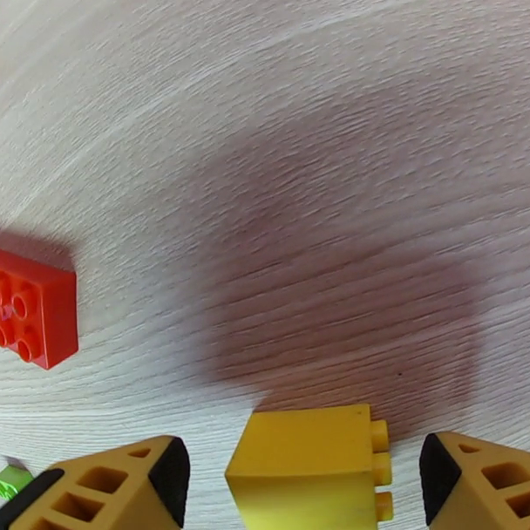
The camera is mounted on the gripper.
**what depth is the yellow lego located at [305, 470] at
[1] 21 millimeters
[2] 40 millimeters
[3] 78 millimeters
[4] 11 millimeters**
3

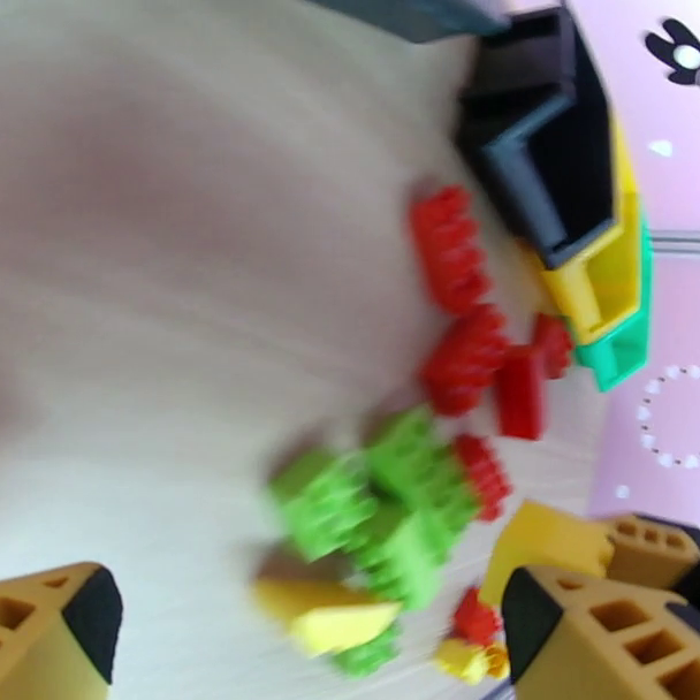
**what depth is the small green brick located at [321, 496] at
[1] 371 millimeters
[2] 1683 millimeters
[3] 791 millimeters
[4] 175 millimeters**
4

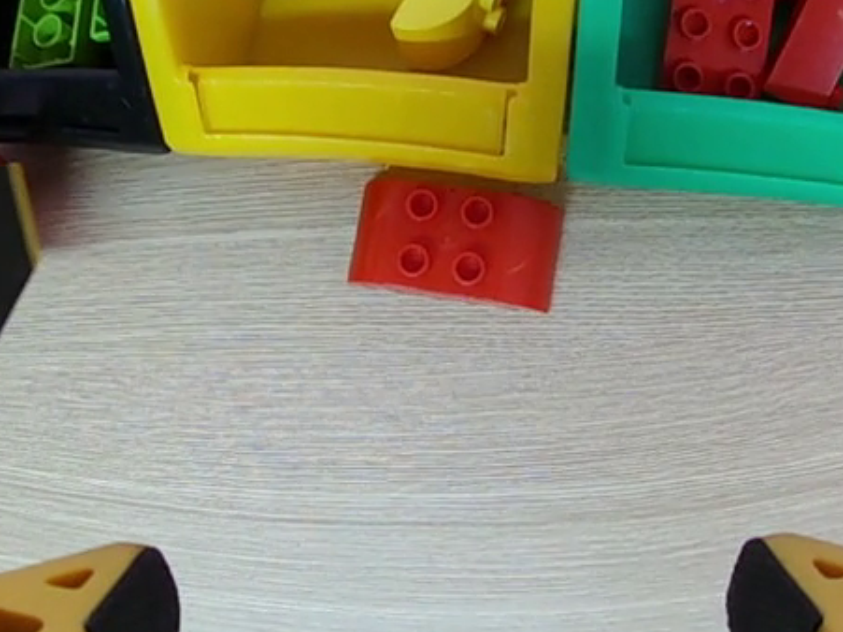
**what depth is the yellow bin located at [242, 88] at
[1] 345 millimeters
[2] 219 millimeters
[3] 139 millimeters
[4] 545 millimeters**
2

